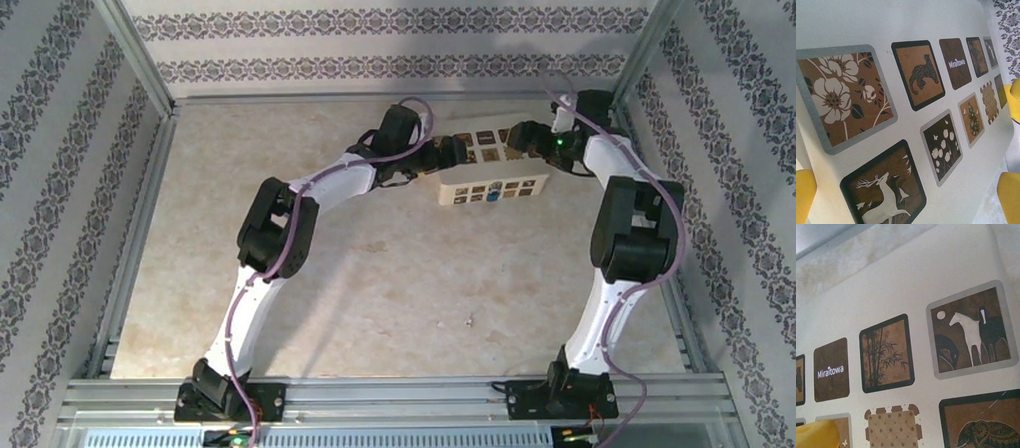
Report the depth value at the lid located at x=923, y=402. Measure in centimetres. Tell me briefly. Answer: Roughly 9.9 centimetres from the viewpoint.
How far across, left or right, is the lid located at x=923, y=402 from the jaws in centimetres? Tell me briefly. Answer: 0.8 centimetres left or so.
